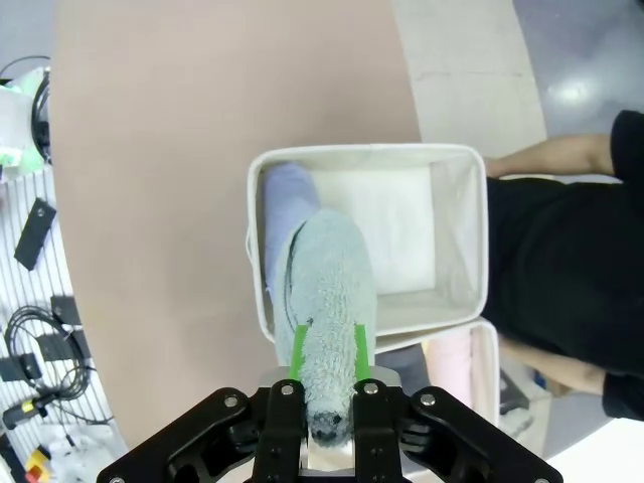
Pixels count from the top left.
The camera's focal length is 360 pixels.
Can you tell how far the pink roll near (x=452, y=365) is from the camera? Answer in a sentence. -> The pink roll near (x=452, y=365) is at a depth of 500 millimeters.
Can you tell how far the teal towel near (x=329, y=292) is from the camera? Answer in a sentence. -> The teal towel near (x=329, y=292) is at a depth of 154 millimeters.
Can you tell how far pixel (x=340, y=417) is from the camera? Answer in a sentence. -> Pixel (x=340, y=417) is at a depth of 98 millimeters.
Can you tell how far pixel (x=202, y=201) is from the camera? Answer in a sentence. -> Pixel (x=202, y=201) is at a depth of 511 millimeters.
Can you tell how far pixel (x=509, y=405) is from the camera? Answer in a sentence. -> Pixel (x=509, y=405) is at a depth of 1185 millimeters.
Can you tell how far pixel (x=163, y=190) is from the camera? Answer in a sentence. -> Pixel (x=163, y=190) is at a depth of 503 millimeters.
